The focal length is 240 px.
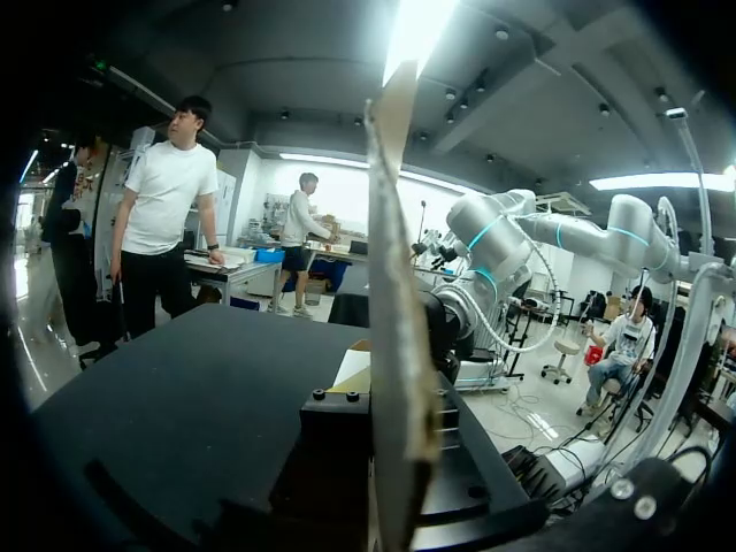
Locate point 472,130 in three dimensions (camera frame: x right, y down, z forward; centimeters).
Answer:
(134.4, -222.1, 278.3)

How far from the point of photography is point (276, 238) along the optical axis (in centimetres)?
439.6

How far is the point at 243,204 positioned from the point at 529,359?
5198mm

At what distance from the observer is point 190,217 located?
2.75 meters

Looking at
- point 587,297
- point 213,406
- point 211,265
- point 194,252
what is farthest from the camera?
point 587,297

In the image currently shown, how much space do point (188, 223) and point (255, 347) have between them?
365.9 centimetres

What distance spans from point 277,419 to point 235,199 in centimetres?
447.7

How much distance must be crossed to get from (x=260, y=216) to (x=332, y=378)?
479.4cm

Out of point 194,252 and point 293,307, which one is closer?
point 194,252

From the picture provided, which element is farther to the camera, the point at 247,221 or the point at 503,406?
the point at 247,221

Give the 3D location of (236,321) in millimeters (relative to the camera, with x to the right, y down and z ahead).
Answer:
(-383, 99, 566)

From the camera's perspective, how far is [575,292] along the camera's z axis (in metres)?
4.68

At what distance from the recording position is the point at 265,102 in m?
3.01

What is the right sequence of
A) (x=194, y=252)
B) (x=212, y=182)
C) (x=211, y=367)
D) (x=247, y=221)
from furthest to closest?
(x=247, y=221), (x=194, y=252), (x=212, y=182), (x=211, y=367)

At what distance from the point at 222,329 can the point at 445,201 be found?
5039 mm

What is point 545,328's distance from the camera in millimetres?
4061

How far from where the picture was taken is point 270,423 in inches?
10.47

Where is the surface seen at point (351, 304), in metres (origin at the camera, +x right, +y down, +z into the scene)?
(-0.130, 0.094, 1.146)

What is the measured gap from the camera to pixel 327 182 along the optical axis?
14.639 feet

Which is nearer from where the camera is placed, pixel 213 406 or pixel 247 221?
pixel 213 406

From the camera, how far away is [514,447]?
945 mm

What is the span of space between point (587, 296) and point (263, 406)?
729.6 centimetres

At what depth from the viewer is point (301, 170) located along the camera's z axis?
435.5 centimetres
